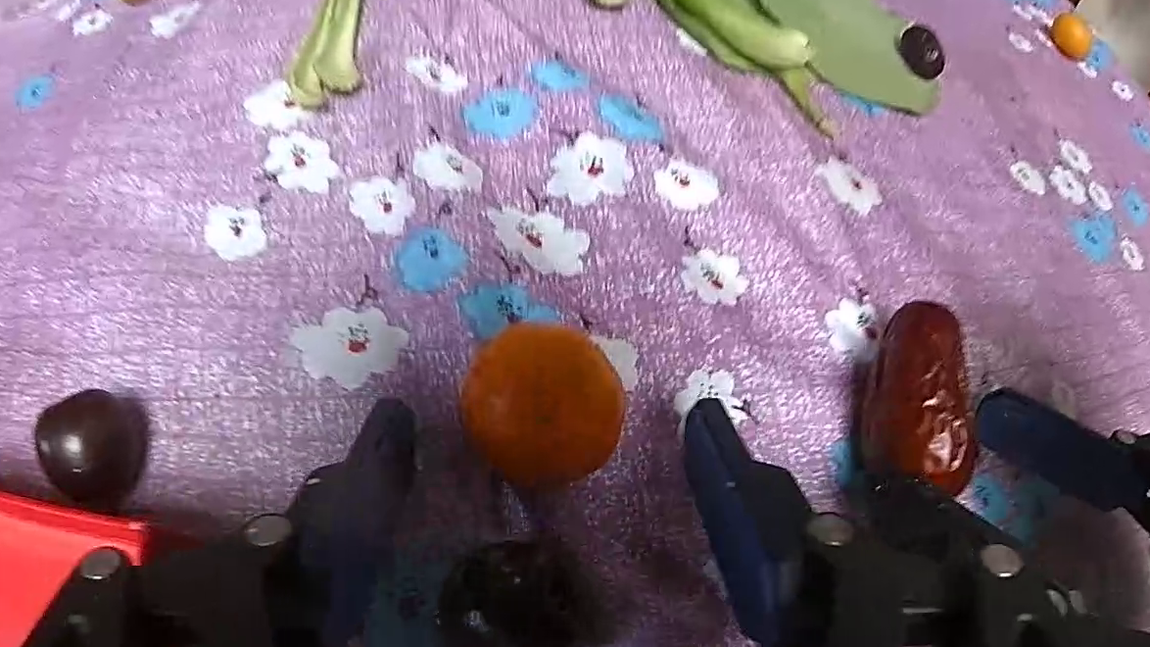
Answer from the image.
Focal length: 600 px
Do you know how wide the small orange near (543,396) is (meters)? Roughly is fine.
0.03 meters.
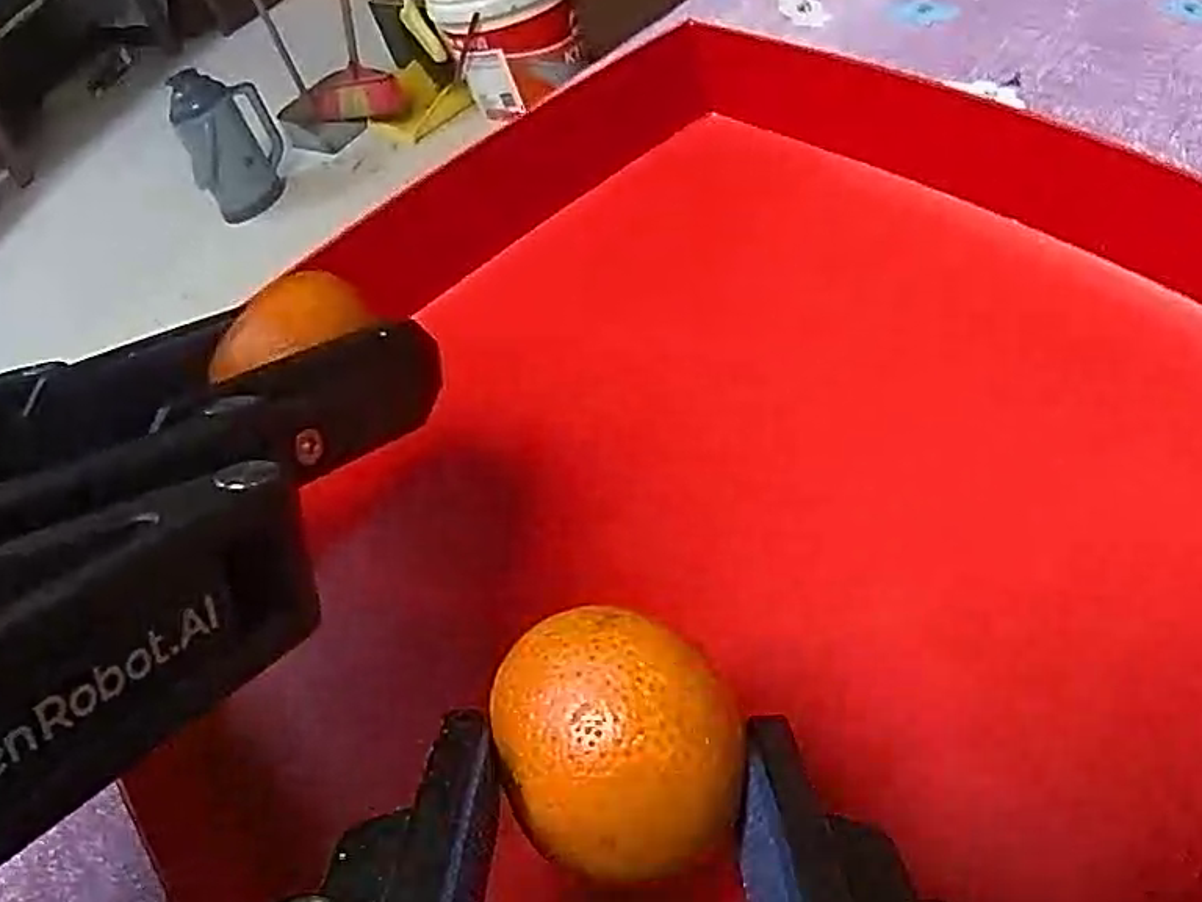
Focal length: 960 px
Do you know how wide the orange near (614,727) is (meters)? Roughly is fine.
0.03 meters.
